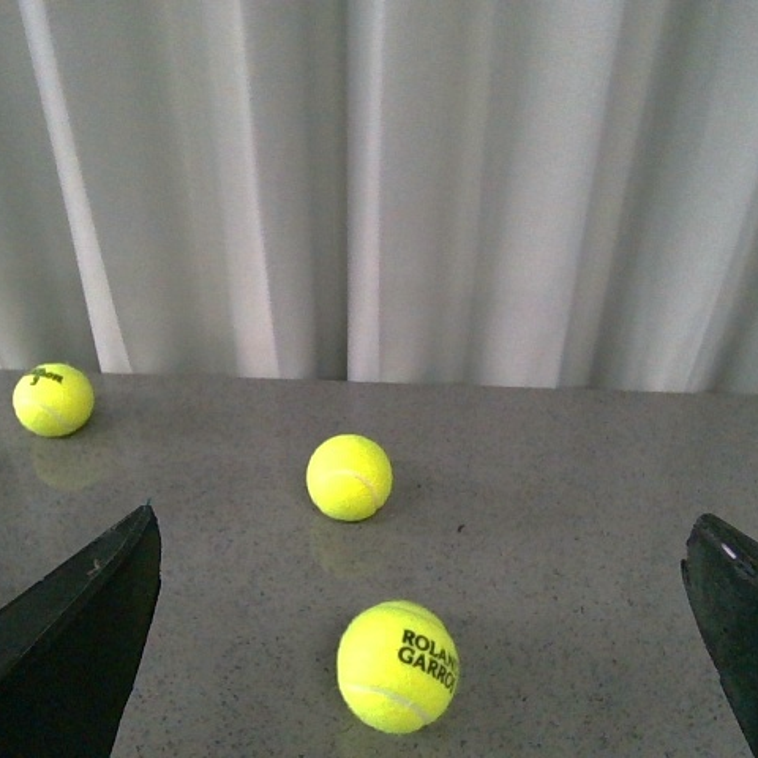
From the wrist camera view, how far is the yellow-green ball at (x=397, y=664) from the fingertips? I estimate 25.0cm.
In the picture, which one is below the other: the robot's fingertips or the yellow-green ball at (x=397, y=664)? In the picture, the yellow-green ball at (x=397, y=664) is below the robot's fingertips.
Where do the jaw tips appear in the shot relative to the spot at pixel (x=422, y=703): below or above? In the shot, the jaw tips are above the spot at pixel (x=422, y=703).
